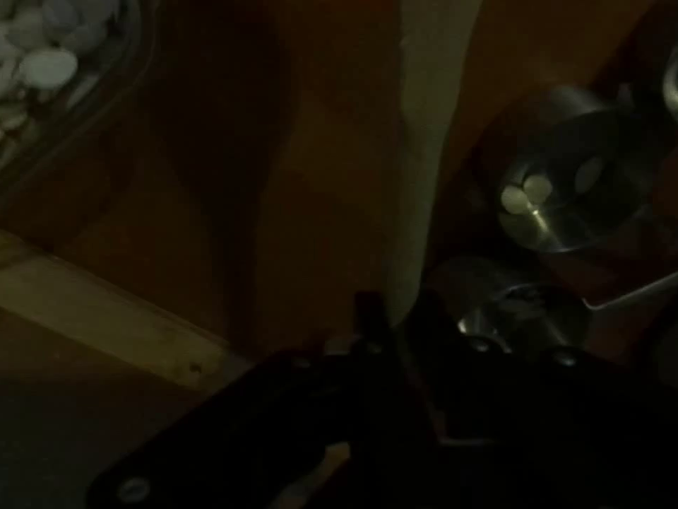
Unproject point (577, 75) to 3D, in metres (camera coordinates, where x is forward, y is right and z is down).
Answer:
(0.237, 0.105, -0.079)

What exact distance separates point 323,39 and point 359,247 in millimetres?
108

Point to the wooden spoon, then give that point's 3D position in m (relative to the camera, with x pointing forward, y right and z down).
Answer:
[427,112], at (0.126, 0.021, -0.034)

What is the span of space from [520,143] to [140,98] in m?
0.16

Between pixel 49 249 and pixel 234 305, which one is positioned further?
pixel 234 305

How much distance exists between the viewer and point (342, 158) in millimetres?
248

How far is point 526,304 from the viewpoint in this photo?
29.0cm

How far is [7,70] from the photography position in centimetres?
17.6

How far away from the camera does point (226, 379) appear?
311 mm

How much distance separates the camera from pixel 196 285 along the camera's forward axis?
0.28 metres

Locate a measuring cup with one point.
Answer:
(522, 318)

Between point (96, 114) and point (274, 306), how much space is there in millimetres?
137

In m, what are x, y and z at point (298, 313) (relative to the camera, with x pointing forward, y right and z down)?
(0.302, -0.024, 0.035)

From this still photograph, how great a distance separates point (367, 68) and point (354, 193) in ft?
0.20

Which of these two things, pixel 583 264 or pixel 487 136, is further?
pixel 583 264

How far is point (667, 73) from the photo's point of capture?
0.22 metres

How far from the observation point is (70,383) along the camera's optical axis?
0.24 meters

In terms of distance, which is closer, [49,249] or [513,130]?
[513,130]

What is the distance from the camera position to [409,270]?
0.495 ft
